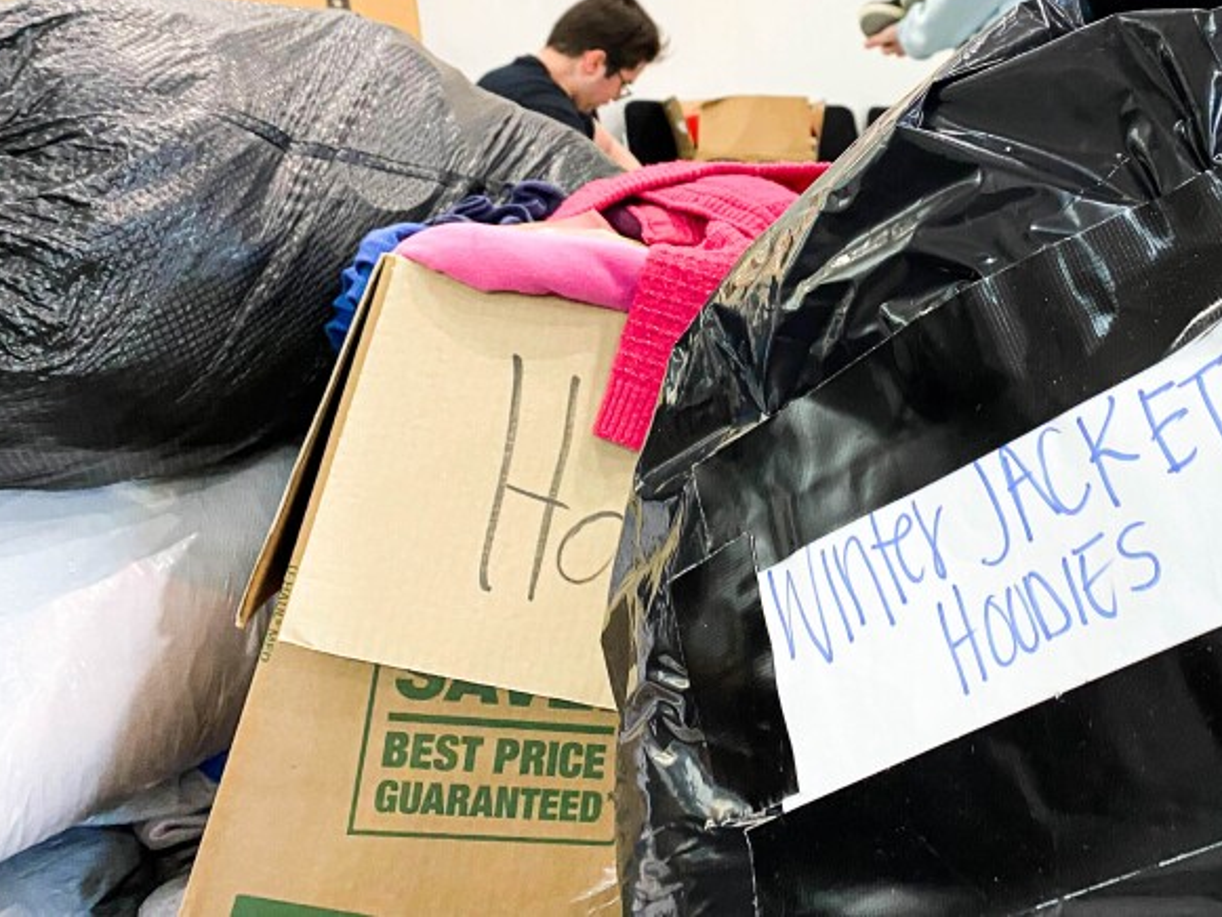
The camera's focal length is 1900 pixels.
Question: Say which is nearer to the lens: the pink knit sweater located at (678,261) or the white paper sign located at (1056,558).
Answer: The white paper sign

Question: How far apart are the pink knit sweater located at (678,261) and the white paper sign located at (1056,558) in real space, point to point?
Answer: 41 centimeters

